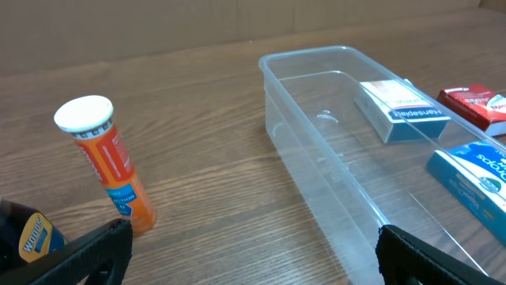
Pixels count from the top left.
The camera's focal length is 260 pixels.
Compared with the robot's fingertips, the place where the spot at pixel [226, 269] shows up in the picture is lower.
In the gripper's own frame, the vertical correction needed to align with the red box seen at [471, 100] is 3.3 centimetres down.
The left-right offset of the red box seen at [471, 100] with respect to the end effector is 31.3 centimetres right.
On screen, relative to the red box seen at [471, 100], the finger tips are lower.
